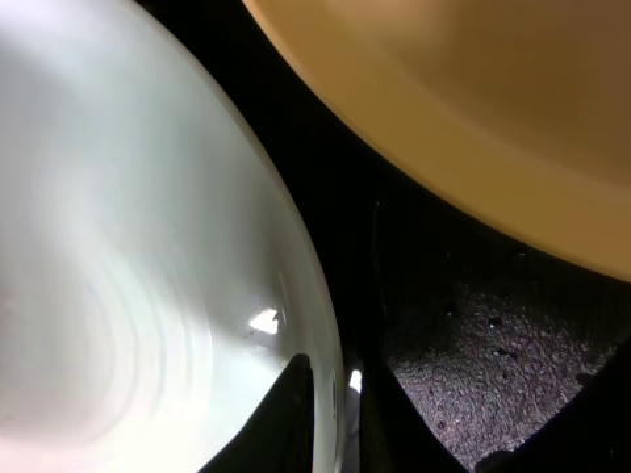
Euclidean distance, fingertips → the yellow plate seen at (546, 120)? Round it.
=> 7 cm
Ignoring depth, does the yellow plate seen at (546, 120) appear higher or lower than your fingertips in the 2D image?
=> higher
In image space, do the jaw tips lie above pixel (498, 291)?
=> no
